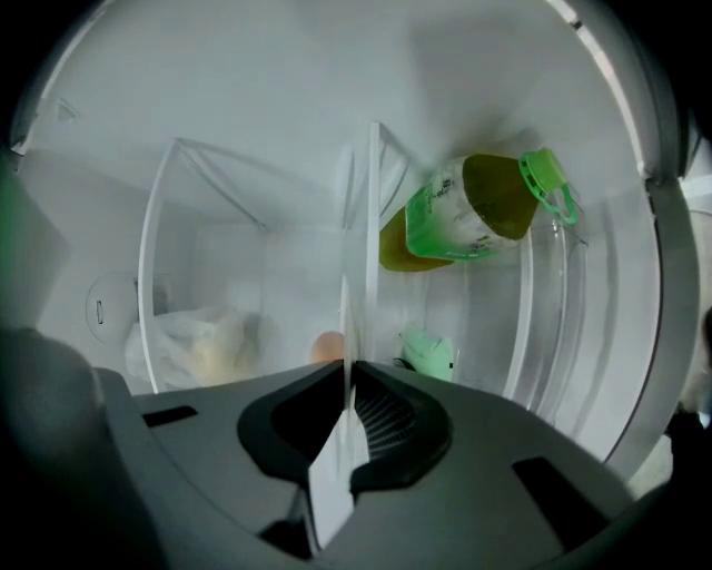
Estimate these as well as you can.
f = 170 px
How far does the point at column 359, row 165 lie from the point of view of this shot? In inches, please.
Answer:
I'd estimate 6.7 inches.
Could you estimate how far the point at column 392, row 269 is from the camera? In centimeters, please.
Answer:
Depth: 33.6 centimeters.
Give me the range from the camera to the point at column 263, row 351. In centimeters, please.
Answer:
It's 36.3 centimeters away.
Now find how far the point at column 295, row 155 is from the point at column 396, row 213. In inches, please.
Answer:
About 6.4 inches.
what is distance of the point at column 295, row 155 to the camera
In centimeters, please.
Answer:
Somewhere near 15.0 centimeters.
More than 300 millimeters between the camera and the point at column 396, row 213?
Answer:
no
